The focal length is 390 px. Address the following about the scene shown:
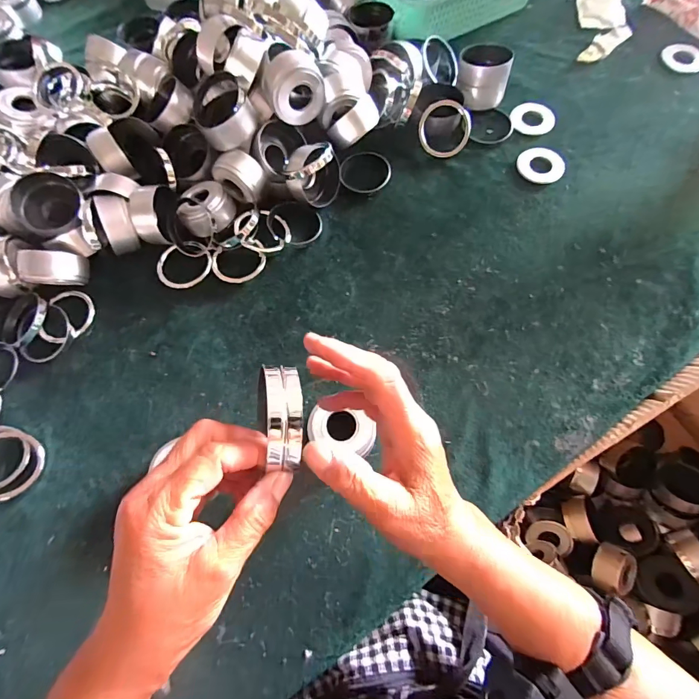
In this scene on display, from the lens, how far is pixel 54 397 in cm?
43.4

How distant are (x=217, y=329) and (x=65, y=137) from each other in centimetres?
32.3

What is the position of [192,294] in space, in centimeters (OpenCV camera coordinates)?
(-19.4, -6.8, 47.5)

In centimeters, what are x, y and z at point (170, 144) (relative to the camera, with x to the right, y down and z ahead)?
(-22.7, -26.0, 49.1)

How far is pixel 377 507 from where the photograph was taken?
0.667ft

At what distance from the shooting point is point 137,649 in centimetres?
17.6

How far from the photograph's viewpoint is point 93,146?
1.559ft

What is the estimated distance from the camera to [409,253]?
0.482m

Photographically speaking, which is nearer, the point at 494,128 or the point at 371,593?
the point at 371,593

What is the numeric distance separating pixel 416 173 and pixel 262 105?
0.211 m

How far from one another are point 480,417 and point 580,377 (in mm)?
117

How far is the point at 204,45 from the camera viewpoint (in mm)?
447

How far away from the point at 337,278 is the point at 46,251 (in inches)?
13.05

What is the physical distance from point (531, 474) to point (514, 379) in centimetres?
9.8

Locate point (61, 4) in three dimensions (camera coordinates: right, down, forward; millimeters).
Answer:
(-505, -605, 679)

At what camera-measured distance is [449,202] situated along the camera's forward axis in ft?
1.656

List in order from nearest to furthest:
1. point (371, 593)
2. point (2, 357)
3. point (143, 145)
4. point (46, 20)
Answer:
point (371, 593), point (2, 357), point (143, 145), point (46, 20)

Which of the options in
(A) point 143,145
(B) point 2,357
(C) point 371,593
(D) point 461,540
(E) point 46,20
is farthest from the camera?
(E) point 46,20

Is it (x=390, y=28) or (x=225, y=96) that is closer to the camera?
(x=225, y=96)

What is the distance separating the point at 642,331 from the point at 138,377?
22.25 inches

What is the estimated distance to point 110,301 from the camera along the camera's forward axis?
474 millimetres

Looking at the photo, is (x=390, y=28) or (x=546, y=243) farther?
(x=390, y=28)

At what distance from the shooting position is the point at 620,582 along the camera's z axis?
20.89 inches
